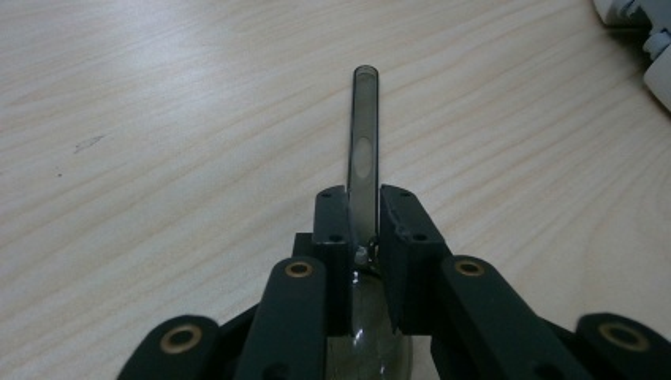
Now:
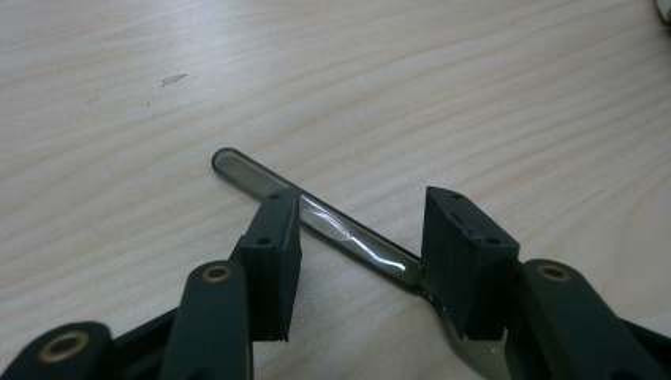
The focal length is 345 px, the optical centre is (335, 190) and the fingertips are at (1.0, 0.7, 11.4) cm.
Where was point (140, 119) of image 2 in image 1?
[49, 194]
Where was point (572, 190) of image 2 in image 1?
[528, 220]
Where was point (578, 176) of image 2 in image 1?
[533, 203]
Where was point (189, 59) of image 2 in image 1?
[106, 117]
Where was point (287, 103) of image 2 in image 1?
[214, 158]
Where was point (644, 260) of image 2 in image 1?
[611, 290]
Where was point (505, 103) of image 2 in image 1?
[451, 130]
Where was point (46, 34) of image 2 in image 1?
out of view
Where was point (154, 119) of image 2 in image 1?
[66, 192]
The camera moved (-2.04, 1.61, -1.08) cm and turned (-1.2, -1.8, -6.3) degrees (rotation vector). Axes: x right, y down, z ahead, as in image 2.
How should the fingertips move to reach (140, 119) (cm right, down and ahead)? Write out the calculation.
In image 1: (49, 194)
Lens distortion: small
Corrected for the turn = (49, 194) rotated by (1.2, 1.8, 6.3) degrees = (68, 157)
Disparity in x = 68 - 140 = -72 px
Pixels from centre = 68 - 335 = -267 px
Depth = (focal length * move right - pixels from centre * move ahead) / disparity = (345 * (-2.04) - (-267) * (-1.08)) / (-72) = (-703.8 - 288.36) / (-72) = -992.16 / (-72) = 13.8 cm
Right of the camera = (x - centre x) * depth / focal length = (140 - 335) * 13.8 / 345 = -7.8 cm
Down from the camera = (y - centre y) * depth / focal length = (119 - 190) * 13.8 / 345 = -2.8 cm
From the fingertips = (right, down, depth) - fingertips = (-7.8, -2.8, 13.8) - (1.0, 0.7, 11.4) = (-8.8, -3.5, 2.4) cm
Between the fingers? no
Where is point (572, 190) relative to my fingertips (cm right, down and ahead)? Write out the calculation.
In image 1: (528, 220)
Lens distortion: small
Corrected for the turn = (528, 220) rotated by (1.2, 1.8, 6.3) degrees = (538, 235)
Disparity in y = 235 - 190 = 45 px
Pixels from centre = 235 - 190 = 45 px
Depth = (focal length * move down - pixels from centre * move ahead) / disparity = (345 * 1.61 - 45 * (-1.08)) / 45 = (555.45 - (-48.6)) / 45 = 604.05 / 45 = 13.4 cm
Right of the camera = (x - centre x) * depth / focal length = (572 - 335) * 13.4 / 345 = 9.2 cm
Down from the camera = (y - centre y) * depth / focal length = (190 - 190) * 13.4 / 345 = 0.0 cm
From the fingertips = (right, down, depth) - fingertips = (9.2, 0.0, 13.4) - (1.0, 0.7, 11.4) = (8.2, -0.7, 2.0) cm
Between the fingers? no
